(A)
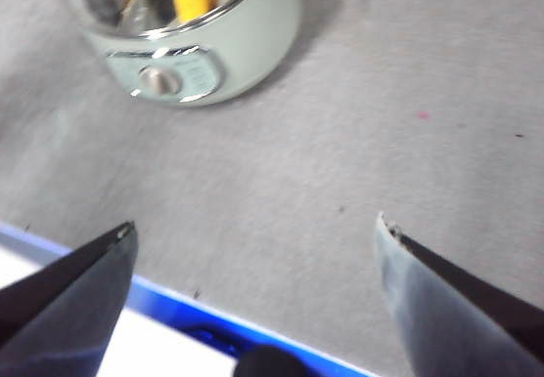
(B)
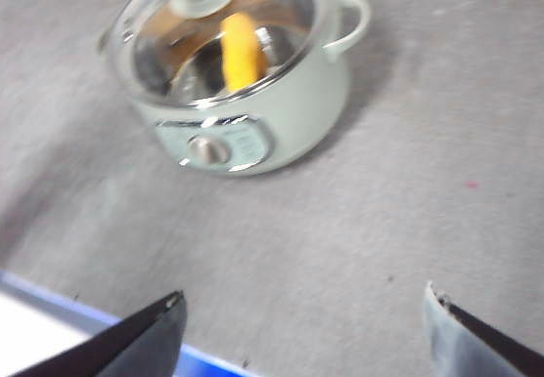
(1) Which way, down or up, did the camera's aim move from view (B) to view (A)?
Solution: down
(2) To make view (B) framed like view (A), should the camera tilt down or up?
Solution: down
